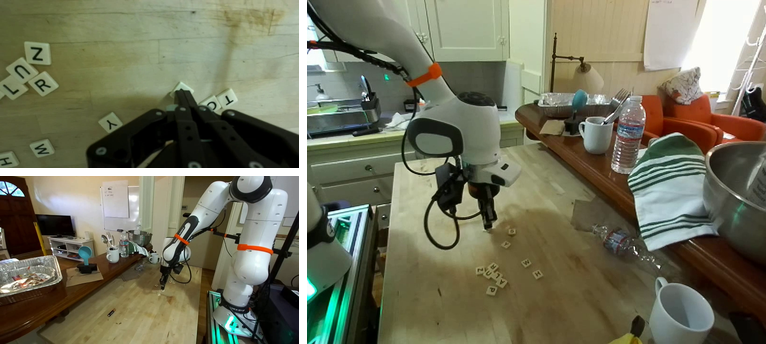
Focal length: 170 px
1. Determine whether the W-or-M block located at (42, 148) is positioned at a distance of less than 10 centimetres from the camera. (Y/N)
N
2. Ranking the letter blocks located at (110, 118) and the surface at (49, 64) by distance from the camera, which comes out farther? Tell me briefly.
The letter blocks located at (110, 118) is farther.
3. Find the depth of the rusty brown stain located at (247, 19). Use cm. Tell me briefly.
Roughly 16.0 centimetres from the viewpoint.
